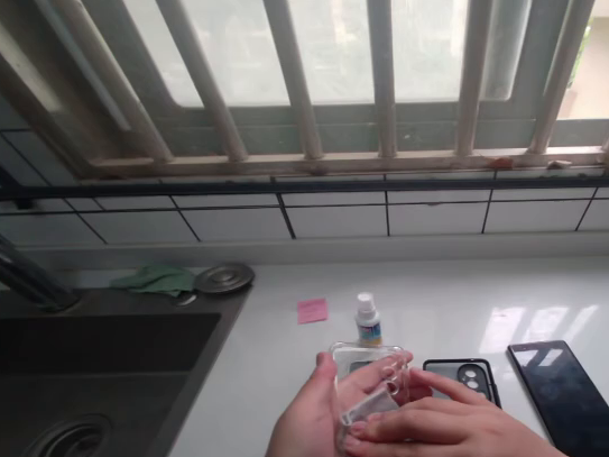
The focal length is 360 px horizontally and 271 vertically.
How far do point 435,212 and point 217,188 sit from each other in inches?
12.27

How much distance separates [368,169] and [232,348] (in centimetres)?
71.2

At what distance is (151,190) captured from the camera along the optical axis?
0.58 m

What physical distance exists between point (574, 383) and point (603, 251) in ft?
1.01

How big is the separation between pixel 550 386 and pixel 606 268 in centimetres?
30.3

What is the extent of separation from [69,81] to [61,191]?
184mm

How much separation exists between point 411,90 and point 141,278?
104.2 cm

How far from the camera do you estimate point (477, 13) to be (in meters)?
0.35

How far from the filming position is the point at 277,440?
243 mm

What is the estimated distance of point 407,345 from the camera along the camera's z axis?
2.106 ft

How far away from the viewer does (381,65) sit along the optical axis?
40.1cm

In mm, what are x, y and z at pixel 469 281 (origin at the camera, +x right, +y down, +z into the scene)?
(274, 117, 547)

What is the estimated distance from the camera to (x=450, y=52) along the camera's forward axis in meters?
1.02

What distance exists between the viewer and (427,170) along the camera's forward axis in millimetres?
471

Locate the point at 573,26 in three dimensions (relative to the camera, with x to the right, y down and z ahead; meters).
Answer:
(0.274, -0.279, 0.336)

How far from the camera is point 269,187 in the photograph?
0.53m

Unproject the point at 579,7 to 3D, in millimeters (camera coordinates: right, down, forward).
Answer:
(272, -296, 326)

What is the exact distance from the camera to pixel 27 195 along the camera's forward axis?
1.997ft
